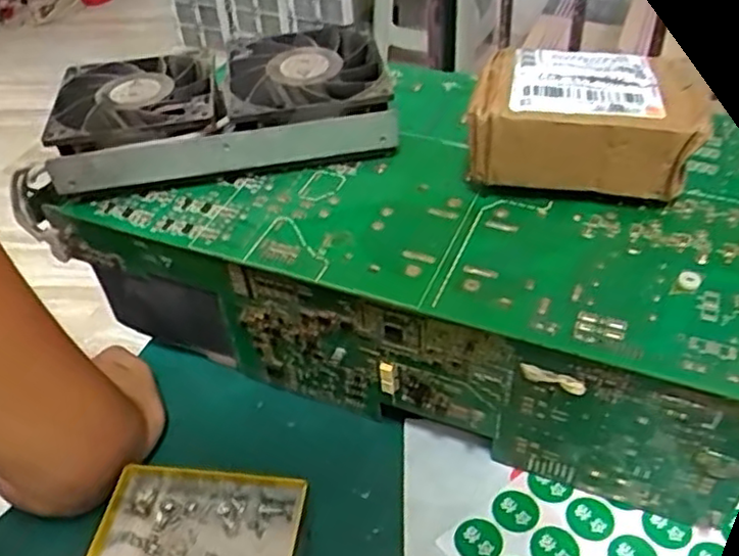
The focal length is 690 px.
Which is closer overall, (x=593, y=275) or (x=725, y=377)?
(x=725, y=377)

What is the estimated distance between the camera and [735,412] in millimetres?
289

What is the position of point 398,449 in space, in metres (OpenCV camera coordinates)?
(0.017, 0.100, 0.405)

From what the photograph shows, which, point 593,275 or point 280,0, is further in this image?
point 280,0

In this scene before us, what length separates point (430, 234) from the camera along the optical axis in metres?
0.36

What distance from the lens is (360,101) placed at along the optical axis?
38.4cm

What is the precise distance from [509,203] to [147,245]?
0.20m

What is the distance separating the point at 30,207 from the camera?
419mm

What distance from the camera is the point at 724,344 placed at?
0.975 ft

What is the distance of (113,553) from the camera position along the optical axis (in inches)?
14.44

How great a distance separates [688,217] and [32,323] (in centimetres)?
31.8

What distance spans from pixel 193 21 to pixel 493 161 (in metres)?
2.64

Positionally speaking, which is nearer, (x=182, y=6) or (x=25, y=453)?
(x=25, y=453)

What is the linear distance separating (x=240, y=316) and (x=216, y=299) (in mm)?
16

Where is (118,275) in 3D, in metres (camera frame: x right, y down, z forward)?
(-0.153, -0.002, 0.424)

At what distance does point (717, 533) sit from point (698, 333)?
0.12m

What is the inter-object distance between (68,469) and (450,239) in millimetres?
220

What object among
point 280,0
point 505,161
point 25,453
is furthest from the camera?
point 280,0

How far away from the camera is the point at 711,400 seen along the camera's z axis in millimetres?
290

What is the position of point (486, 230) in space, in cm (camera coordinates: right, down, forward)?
(6.1, -2.5, 36.1)

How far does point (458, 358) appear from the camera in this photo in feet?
1.12

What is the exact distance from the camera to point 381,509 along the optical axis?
1.240 feet

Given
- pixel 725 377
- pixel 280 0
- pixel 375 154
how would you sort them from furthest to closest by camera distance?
pixel 280 0 → pixel 375 154 → pixel 725 377
